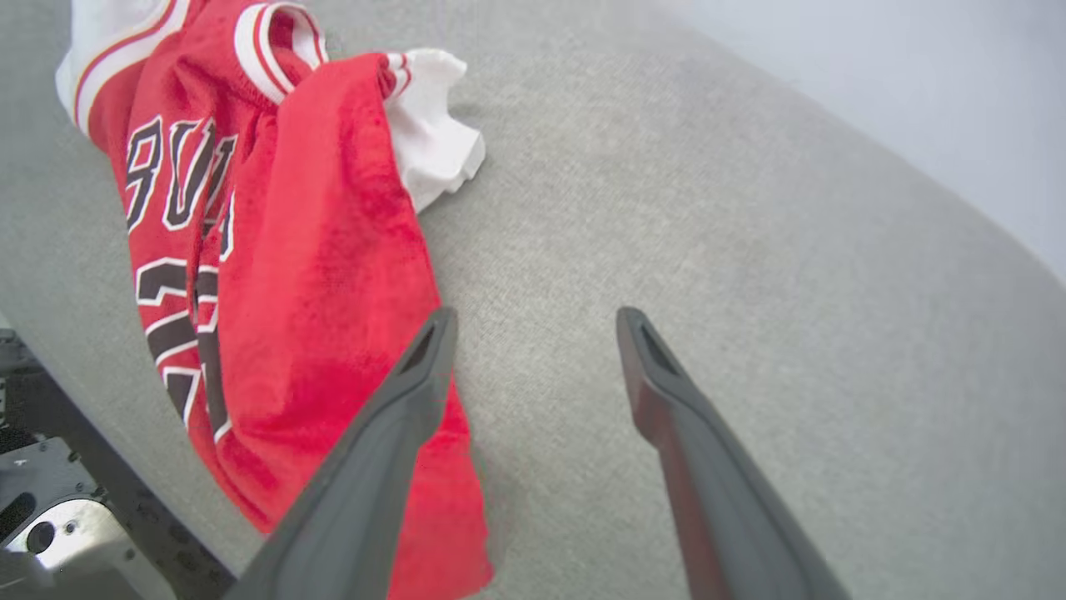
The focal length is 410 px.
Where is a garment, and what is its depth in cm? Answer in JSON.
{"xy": [282, 251], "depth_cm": 16.3}
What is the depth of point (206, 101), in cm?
21.4
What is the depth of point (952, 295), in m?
0.278
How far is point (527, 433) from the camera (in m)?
0.206
